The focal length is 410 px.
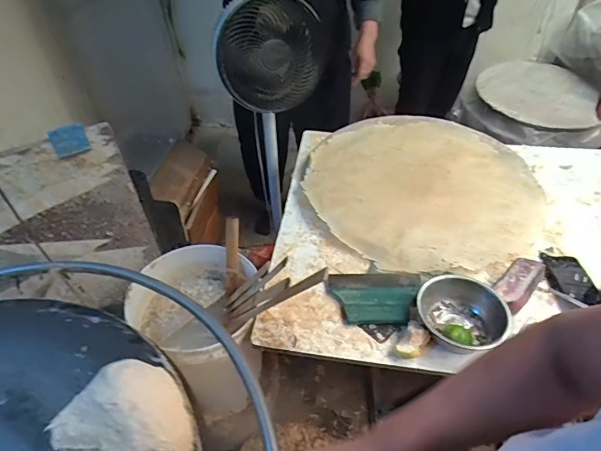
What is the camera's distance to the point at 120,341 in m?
0.599

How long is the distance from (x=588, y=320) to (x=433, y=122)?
102.7 cm

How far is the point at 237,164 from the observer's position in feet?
8.949

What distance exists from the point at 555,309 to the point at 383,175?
51.5cm

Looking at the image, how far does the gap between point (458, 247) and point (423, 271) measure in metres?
0.105

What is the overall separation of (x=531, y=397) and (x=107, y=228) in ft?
2.973

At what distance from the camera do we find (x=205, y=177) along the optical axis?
1555 mm

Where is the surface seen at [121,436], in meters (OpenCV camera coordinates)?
(-0.202, 0.238, 0.467)

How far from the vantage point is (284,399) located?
4.497 ft

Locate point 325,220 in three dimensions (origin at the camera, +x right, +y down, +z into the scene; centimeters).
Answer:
(6.0, -1.3, 100.5)

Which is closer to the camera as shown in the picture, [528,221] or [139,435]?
[139,435]

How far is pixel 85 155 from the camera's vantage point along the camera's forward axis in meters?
0.868

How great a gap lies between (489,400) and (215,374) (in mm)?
761

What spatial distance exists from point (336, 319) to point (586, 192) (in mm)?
798

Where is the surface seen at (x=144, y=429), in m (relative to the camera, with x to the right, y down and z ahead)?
(-0.176, 0.230, 0.466)

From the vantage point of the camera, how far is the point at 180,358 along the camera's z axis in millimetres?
784

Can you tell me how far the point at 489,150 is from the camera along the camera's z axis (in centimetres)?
119.8

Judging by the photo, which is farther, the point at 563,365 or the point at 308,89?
the point at 308,89

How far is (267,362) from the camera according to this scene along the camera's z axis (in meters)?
1.125

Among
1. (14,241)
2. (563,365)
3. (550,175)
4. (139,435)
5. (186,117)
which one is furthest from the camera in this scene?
(186,117)

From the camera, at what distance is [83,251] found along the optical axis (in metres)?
0.961

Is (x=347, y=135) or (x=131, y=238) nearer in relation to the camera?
(x=131, y=238)

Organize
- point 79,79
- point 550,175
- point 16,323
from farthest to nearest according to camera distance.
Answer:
point 79,79
point 550,175
point 16,323
